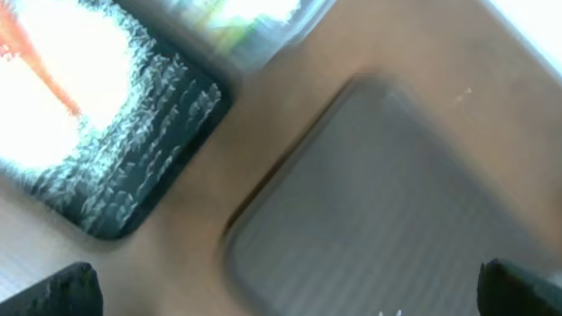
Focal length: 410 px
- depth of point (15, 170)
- roughly 32 cm
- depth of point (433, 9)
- roughly 56 cm
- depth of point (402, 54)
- roughly 52 cm
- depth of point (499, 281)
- roughly 8 cm
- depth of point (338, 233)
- roughly 42 cm
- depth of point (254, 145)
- roughly 41 cm
